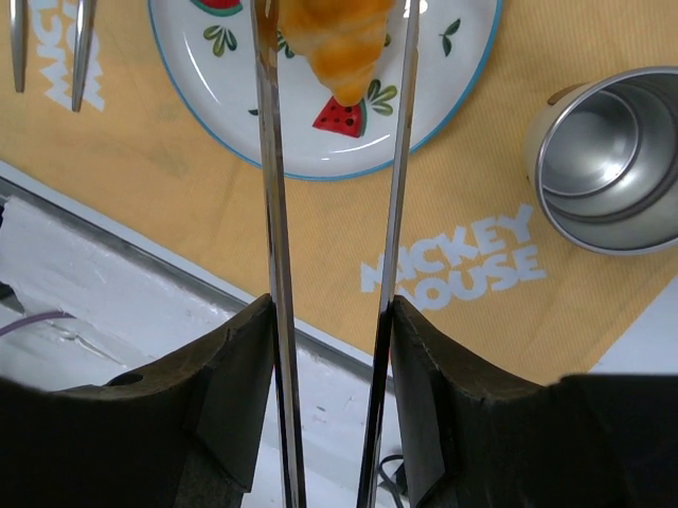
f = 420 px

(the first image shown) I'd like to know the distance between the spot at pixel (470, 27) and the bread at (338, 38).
About 7cm
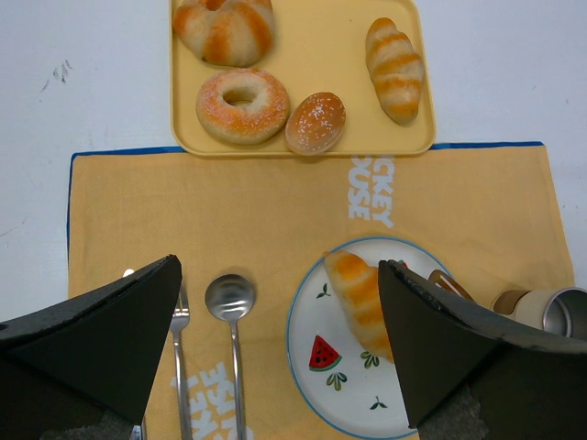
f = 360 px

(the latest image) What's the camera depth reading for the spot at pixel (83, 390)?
About 8cm
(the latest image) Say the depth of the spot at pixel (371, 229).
About 40cm
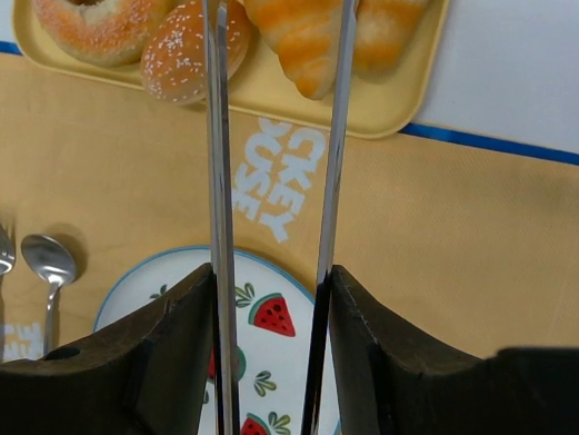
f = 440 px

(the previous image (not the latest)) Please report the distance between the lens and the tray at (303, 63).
About 43cm
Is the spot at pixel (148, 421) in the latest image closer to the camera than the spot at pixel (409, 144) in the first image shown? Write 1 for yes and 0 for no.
1
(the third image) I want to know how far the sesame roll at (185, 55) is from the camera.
About 27cm
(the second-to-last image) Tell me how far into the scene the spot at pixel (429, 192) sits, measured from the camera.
About 43cm
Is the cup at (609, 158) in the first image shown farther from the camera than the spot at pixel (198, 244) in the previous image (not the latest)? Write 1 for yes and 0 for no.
0
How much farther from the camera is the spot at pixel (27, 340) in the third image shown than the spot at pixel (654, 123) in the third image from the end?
17cm
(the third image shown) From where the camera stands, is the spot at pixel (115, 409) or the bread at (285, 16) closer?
The spot at pixel (115, 409)
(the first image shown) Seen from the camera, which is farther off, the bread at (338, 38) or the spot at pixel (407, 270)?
The spot at pixel (407, 270)
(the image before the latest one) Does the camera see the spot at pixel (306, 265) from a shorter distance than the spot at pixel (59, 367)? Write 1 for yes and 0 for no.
0
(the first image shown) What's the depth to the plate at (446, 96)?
About 24cm
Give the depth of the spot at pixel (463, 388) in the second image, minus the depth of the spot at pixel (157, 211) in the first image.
-25cm
